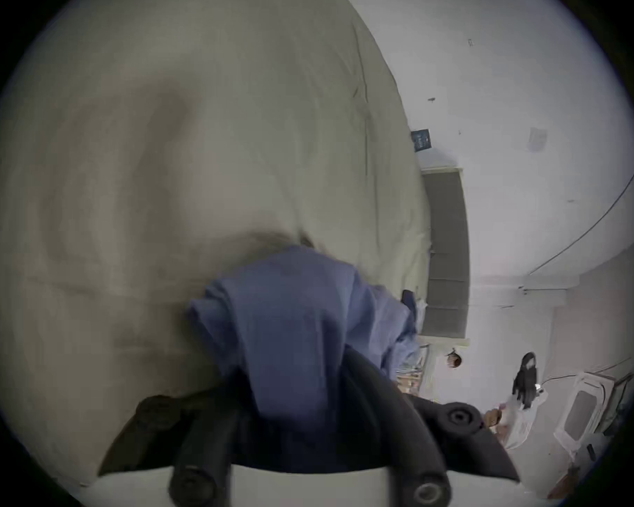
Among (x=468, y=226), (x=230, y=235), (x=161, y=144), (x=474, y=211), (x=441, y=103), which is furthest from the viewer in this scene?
(x=474, y=211)

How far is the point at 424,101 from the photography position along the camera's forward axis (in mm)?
777

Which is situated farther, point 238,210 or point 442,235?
point 442,235

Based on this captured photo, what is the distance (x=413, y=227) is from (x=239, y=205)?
2.205ft

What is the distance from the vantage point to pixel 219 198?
7.4cm

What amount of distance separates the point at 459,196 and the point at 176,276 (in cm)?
149.0

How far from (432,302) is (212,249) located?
1193 millimetres

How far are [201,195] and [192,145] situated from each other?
0.02 m

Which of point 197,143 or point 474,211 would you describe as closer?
point 197,143

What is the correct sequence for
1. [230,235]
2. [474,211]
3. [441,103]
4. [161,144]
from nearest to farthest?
[161,144] → [230,235] → [441,103] → [474,211]

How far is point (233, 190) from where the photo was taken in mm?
80

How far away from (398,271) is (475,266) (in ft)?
5.05

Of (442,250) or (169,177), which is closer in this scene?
(169,177)

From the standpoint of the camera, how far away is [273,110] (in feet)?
0.31

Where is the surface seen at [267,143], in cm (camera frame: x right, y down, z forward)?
(-2.6, -5.9, 9.3)

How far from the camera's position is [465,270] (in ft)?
3.08

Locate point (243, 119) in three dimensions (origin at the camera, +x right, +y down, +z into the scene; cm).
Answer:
(-3.6, -6.6, 7.8)

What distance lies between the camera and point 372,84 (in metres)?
0.28

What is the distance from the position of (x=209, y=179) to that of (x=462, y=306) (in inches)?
49.07

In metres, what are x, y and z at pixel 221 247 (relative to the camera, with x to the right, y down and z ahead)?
(-0.040, -0.003, 0.078)

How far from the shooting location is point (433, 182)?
119.9 centimetres

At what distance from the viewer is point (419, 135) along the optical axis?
1028 mm

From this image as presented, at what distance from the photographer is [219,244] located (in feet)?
0.25
